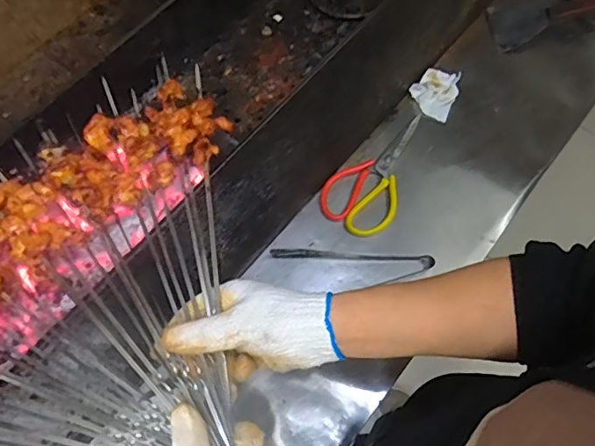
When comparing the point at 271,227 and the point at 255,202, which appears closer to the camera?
the point at 255,202

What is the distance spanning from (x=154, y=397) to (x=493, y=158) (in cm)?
61.0

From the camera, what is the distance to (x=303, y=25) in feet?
2.260

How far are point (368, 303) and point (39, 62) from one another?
71.7cm

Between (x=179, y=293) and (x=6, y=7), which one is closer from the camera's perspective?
(x=179, y=293)

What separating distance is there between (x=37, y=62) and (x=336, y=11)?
49.8 centimetres

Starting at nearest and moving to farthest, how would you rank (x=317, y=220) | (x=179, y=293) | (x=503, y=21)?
(x=179, y=293)
(x=317, y=220)
(x=503, y=21)

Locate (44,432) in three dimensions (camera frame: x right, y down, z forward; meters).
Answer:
(-0.203, 0.170, 0.430)

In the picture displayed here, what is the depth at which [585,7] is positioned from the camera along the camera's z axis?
868 mm

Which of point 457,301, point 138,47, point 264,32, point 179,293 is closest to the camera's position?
point 457,301

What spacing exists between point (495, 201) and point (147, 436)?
0.584 m

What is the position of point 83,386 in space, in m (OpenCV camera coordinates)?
(-0.177, 0.137, 0.441)

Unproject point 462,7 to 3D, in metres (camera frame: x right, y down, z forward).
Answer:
(0.268, -0.346, 0.819)

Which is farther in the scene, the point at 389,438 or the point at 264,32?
the point at 264,32

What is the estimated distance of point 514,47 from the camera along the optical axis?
0.863 m

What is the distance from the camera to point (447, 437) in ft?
1.354

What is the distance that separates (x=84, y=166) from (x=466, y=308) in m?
0.371

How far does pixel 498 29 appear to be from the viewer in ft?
2.907

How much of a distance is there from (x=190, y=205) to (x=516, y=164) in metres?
0.535

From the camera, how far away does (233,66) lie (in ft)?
2.219

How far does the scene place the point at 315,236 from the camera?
0.757 meters

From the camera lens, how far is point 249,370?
1.497 ft

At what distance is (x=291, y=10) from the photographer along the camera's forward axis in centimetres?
69.8
